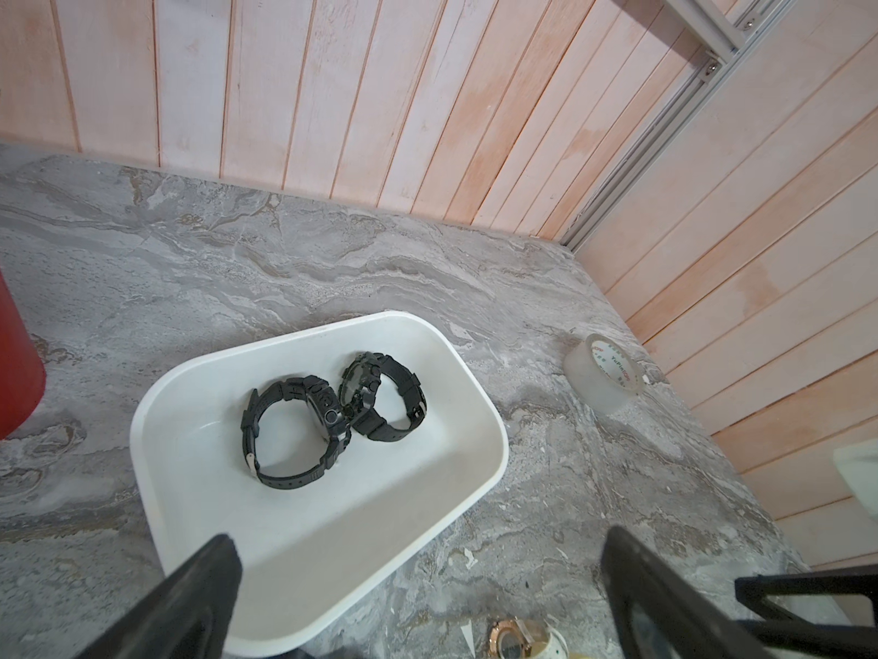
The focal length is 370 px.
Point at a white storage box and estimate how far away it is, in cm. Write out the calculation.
Pixel: (300, 570)
Edges: (161, 565), (449, 343)
Apparent size = √((449 - 161)² + (565 - 343)²) = 364 px
Real size ≈ 23.9 cm
Distance from the camera = focal length × real size / apparent size = 370 × 23.9 / 364 = 24.3 cm
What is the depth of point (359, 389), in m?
0.290
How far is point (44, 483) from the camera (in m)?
0.216
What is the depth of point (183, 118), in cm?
39.5
